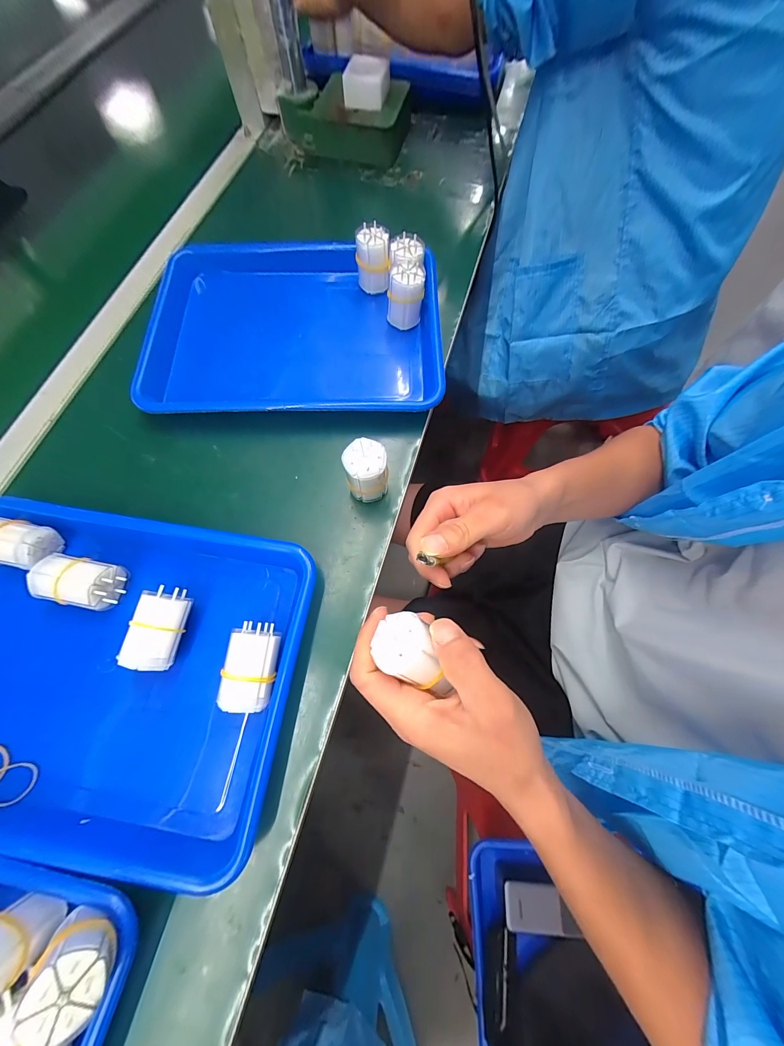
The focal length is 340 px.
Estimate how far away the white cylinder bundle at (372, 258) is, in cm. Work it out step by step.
Endpoints: (373, 221), (375, 295)
True size ≈ 8.7 cm
Apparent size = √((375 - 373)² + (295 - 221)²) = 74 px
Depth = focal length · true size / apparent size = 340 · 8.7 / 74 = 40.0 cm
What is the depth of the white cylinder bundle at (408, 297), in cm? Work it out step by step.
Endpoints: (407, 264), (403, 330)
True size ≈ 7.5 cm
Apparent size = √((407 - 403)² + (330 - 264)²) = 66 px
Depth = focal length · true size / apparent size = 340 · 7.5 / 66 = 38.6 cm
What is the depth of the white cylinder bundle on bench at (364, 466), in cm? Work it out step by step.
Endpoints: (365, 437), (365, 503)
True size ≈ 6.2 cm
Apparent size = 503 - 437 = 66 px
Depth = focal length · true size / apparent size = 340 · 6.2 / 66 = 31.9 cm
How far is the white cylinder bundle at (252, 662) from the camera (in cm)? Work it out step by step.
Endpoints: (258, 622), (244, 714)
True size ≈ 7.7 cm
Apparent size = √((258 - 244)² + (714 - 622)²) = 93 px
Depth = focal length · true size / apparent size = 340 · 7.7 / 93 = 28.2 cm
